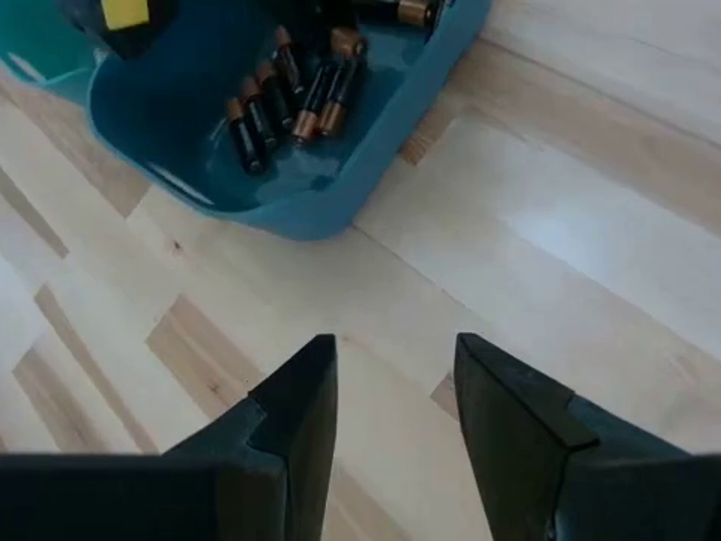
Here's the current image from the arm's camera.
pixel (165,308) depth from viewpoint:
29.3 centimetres
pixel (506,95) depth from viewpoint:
25.4 centimetres
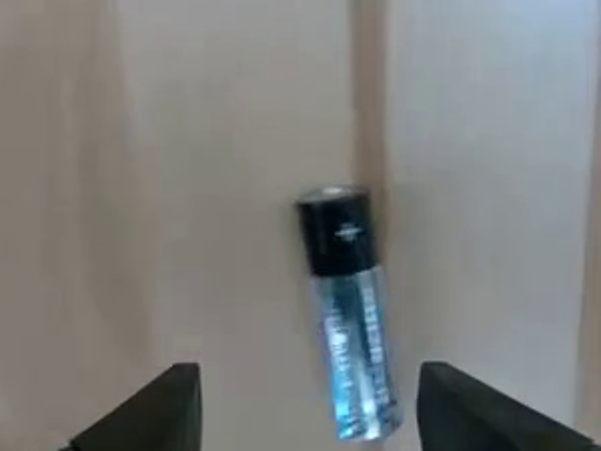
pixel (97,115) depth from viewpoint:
12.8 centimetres
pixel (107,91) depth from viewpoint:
12.7 centimetres
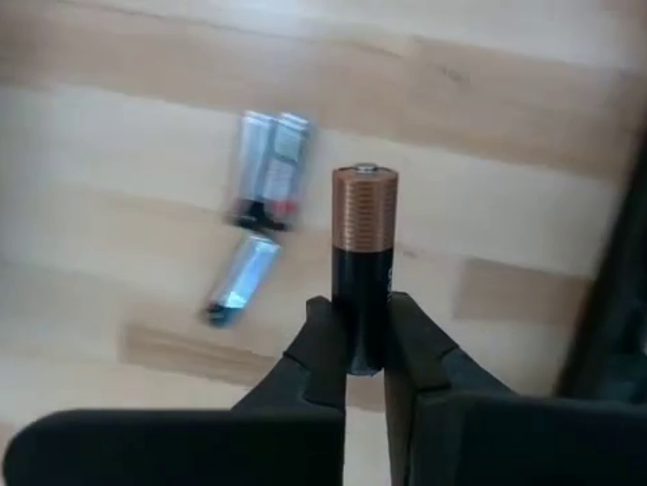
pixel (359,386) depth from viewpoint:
8.5 centimetres
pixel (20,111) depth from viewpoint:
19.4 centimetres
